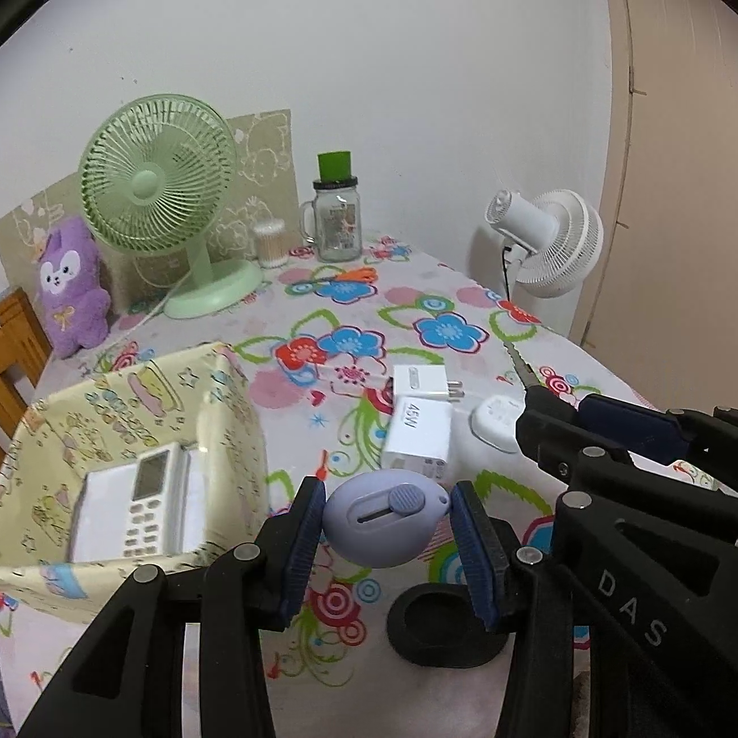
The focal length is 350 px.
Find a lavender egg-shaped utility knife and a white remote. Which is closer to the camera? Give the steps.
Lavender egg-shaped utility knife: at (384, 518), depth ≈ 11.1 cm
White remote: at (150, 504), depth ≈ 19.6 cm
Depths: 11.1 < 19.6
Closer to the camera: lavender egg-shaped utility knife
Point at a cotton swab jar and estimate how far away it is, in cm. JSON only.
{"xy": [270, 244], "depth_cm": 53.0}
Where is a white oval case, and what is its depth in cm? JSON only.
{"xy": [497, 420], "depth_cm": 26.2}
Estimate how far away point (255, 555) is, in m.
0.073
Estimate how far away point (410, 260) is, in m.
0.546
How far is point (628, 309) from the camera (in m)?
1.024
